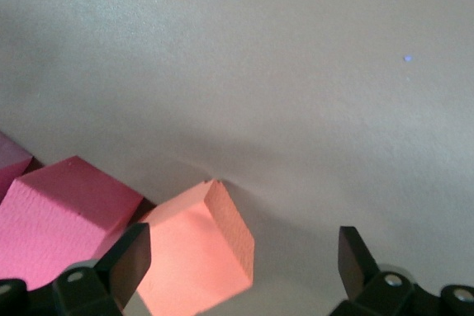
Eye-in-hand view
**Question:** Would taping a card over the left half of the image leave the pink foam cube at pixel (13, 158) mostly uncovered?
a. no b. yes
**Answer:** a. no

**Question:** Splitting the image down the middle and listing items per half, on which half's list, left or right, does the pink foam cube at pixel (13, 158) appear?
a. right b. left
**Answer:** b. left

